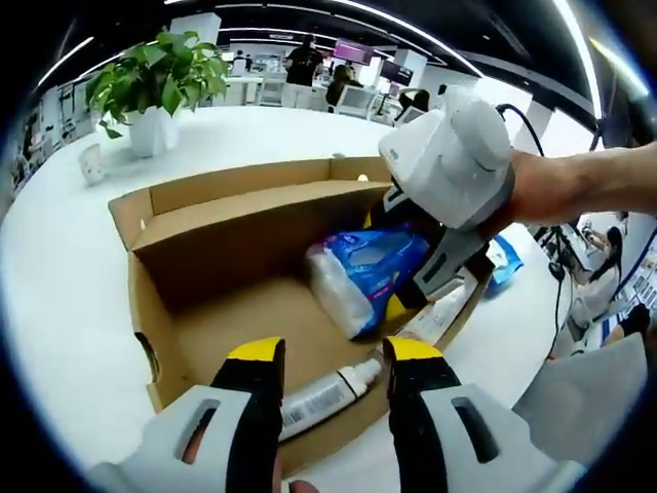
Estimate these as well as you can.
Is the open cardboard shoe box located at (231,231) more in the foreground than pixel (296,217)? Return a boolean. True
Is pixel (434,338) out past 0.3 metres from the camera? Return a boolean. False
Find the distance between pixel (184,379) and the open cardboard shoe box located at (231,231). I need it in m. Straight line: 0.117 metres.
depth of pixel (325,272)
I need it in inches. Looks like 7.9 inches.
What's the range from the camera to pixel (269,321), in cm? About 18.4 centimetres from the camera.
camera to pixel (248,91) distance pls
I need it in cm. I'd estimate 241.8 centimetres.
